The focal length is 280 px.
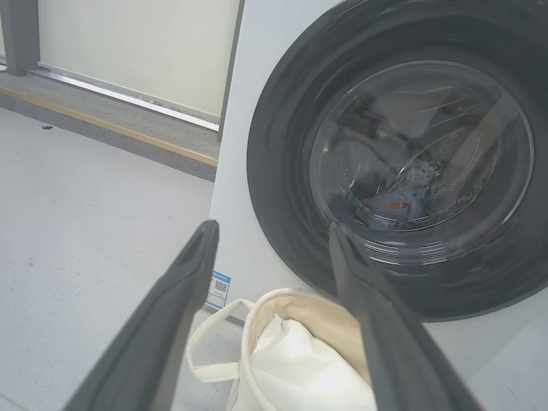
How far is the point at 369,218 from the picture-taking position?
0.532 meters

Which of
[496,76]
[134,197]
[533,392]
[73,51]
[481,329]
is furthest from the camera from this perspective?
[73,51]

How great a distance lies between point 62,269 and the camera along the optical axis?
74.0 centimetres

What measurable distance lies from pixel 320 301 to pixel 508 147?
395 millimetres

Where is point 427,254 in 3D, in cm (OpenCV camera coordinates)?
(25.8, 8.4, 46.9)

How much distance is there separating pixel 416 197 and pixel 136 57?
1644mm

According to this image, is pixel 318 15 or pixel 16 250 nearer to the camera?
pixel 318 15

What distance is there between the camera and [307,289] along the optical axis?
559mm

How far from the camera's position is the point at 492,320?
0.473m

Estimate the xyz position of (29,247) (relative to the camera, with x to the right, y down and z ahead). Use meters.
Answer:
(-0.678, 0.117, 0.777)

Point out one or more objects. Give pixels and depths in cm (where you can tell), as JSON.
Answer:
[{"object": "clothes", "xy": [391, 209], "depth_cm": 52.3}, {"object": "blue label", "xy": [218, 288]}]

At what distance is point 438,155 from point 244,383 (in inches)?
16.89

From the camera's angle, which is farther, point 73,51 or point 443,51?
point 73,51

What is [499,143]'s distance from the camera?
14.45 inches

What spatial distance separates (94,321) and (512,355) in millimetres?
1109

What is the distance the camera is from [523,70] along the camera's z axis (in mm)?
302

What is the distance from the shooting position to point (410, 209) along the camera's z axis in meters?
0.516

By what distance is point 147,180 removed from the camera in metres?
1.194
